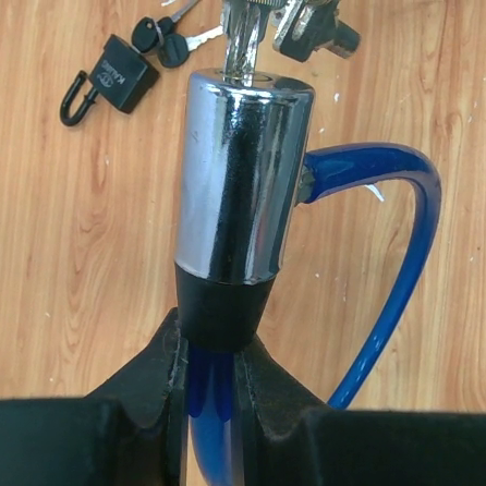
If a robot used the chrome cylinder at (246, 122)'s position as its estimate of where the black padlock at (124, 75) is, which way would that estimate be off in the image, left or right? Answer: Right
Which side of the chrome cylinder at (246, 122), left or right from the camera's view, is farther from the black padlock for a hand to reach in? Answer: Right
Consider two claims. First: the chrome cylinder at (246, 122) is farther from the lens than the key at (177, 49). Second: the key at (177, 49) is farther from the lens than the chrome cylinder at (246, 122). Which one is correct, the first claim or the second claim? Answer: The second claim
